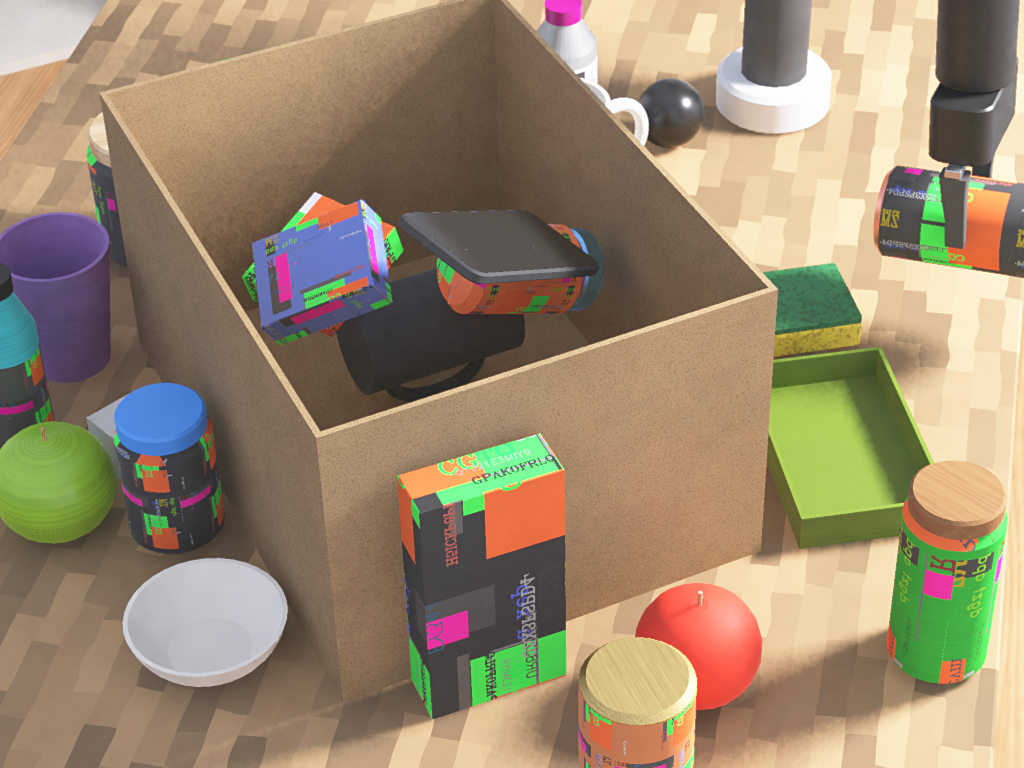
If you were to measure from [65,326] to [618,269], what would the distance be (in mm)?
396

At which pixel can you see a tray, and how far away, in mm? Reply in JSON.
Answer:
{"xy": [842, 446], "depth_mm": 1612}

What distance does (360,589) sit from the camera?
1.39 m

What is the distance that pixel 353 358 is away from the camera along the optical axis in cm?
160.4

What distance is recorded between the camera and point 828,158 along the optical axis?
1.89 meters

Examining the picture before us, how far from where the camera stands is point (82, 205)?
185.9 cm

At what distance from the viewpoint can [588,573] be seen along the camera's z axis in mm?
1475

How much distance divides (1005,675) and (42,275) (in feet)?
3.97

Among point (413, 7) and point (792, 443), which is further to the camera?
point (413, 7)

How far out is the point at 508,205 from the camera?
5.828 feet

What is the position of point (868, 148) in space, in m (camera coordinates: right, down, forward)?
(0.292, -0.193, 1.897)

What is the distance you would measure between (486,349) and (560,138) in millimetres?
162

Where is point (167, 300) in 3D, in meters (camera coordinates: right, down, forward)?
(-0.235, -0.057, 1.578)

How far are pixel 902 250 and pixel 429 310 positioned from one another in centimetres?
34.4

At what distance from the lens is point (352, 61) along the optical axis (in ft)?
5.42

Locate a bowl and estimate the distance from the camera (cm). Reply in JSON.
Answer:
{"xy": [205, 621], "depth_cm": 149.5}

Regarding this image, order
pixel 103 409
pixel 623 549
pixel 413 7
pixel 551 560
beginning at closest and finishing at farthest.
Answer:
pixel 551 560
pixel 623 549
pixel 103 409
pixel 413 7

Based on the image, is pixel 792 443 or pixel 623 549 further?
pixel 792 443

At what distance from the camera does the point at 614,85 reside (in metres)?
1.98
